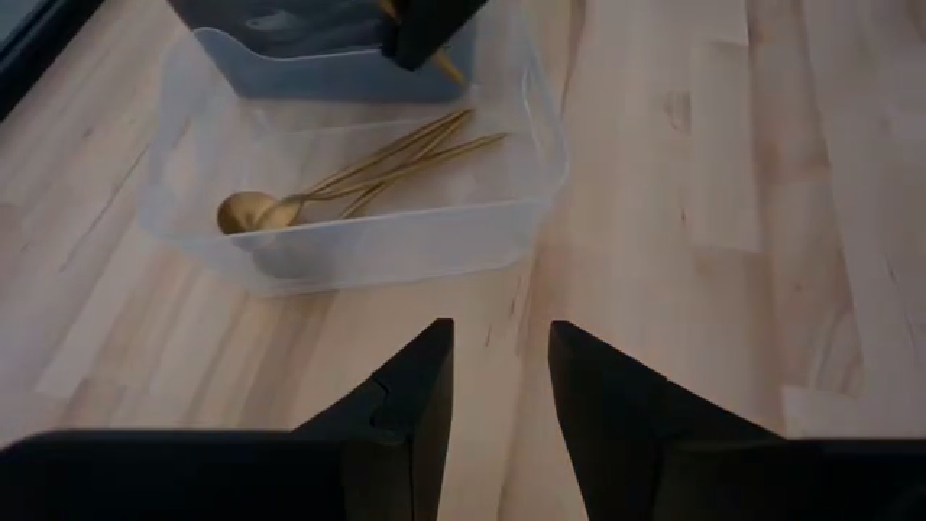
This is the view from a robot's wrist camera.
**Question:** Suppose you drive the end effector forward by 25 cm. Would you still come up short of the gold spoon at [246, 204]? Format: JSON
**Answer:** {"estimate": false}

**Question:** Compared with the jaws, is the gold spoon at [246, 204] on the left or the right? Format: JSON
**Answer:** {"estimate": "left"}

